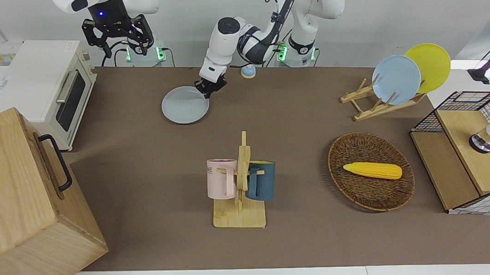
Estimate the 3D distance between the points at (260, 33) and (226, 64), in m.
0.148
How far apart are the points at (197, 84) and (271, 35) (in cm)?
31.8
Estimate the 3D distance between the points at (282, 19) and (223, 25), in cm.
19.3
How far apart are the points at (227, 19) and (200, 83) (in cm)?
26.9
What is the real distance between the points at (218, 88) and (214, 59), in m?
0.190
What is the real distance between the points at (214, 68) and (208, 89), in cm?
15.0
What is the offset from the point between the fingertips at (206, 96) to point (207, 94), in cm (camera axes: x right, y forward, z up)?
0.6, -3.4, 0.8
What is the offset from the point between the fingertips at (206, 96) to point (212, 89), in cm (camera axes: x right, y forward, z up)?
2.9, -6.0, 2.5
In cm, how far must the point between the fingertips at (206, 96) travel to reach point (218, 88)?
7.2
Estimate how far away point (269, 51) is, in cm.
91.7
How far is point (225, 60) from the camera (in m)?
0.920
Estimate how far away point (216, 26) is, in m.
0.852
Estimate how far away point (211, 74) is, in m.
0.925
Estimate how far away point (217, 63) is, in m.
0.922
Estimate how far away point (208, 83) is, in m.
1.040
